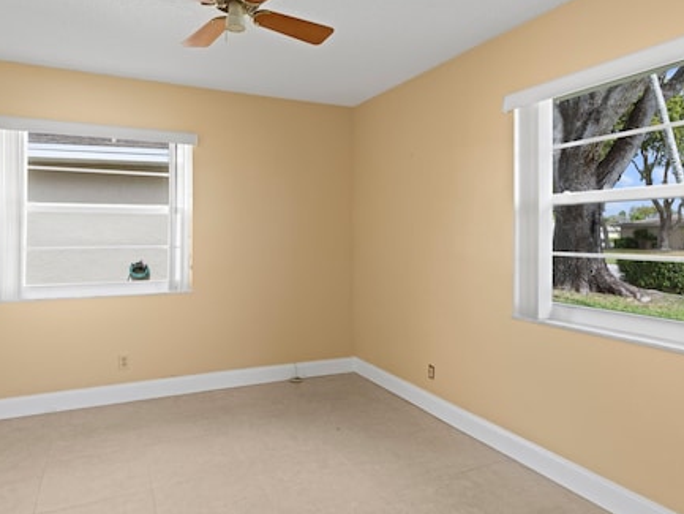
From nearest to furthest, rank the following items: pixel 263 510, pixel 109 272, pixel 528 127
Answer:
pixel 263 510 → pixel 528 127 → pixel 109 272

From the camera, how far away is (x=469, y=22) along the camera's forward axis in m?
2.67

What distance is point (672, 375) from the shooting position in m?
2.13

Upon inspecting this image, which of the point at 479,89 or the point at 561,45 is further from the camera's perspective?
the point at 479,89

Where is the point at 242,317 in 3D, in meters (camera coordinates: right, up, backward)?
(-0.87, -0.51, -4.03)

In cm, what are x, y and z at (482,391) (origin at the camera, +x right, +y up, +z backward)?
(88, -84, -308)

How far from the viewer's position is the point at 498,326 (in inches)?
117

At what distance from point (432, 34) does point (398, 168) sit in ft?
3.98

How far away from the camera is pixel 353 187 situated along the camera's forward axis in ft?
14.7

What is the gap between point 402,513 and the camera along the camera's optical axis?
229cm

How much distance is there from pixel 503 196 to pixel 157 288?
2.73m

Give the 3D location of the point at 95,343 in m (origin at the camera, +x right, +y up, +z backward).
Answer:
(-1.88, -0.65, -3.46)

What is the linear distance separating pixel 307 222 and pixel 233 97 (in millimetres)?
1275

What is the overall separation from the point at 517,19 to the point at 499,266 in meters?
1.43

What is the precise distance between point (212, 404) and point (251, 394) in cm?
35

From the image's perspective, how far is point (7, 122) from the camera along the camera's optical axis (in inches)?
120

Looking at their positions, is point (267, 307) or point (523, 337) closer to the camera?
point (523, 337)

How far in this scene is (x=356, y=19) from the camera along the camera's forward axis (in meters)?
2.60

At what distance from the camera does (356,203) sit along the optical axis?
4.45 m

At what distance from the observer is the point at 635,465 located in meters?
2.27

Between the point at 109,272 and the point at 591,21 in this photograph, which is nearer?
the point at 591,21

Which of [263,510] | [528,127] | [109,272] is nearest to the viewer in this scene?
[263,510]

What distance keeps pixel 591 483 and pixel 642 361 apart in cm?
68
